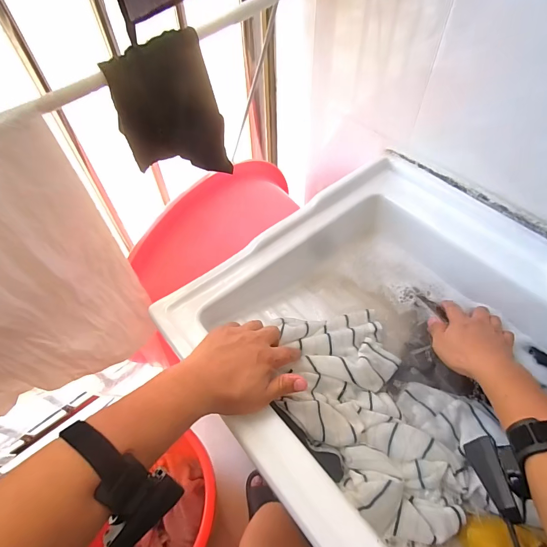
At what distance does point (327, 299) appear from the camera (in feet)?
1.931

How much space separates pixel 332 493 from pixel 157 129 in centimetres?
45.8

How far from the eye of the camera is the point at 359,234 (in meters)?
0.627

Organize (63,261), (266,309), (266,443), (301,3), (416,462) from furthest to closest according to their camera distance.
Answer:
(301,3)
(266,309)
(63,261)
(416,462)
(266,443)

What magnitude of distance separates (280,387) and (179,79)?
0.386 metres

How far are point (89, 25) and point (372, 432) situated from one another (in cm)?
68.5

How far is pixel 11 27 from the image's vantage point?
1.381ft

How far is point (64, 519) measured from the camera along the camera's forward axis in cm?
24.5

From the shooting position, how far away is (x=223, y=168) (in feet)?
1.781

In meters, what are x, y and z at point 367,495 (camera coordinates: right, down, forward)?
(0.106, 0.250, 0.394)

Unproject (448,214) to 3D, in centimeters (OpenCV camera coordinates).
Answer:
(29.3, -9.8, 58.5)

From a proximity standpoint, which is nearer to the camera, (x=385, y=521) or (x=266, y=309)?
(x=385, y=521)

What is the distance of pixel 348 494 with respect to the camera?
40.5 cm

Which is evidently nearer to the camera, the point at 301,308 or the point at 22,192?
the point at 22,192

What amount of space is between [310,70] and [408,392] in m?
0.712

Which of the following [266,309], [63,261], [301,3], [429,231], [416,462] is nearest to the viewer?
[416,462]

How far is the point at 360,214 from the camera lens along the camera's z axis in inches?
24.25

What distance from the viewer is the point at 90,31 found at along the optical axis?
1.655ft

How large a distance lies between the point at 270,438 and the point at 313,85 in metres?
0.776

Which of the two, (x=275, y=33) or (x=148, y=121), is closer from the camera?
(x=148, y=121)

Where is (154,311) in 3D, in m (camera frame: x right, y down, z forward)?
(-0.164, 0.052, 0.481)

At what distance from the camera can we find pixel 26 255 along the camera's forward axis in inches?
17.05

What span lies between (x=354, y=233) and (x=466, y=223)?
0.585 ft
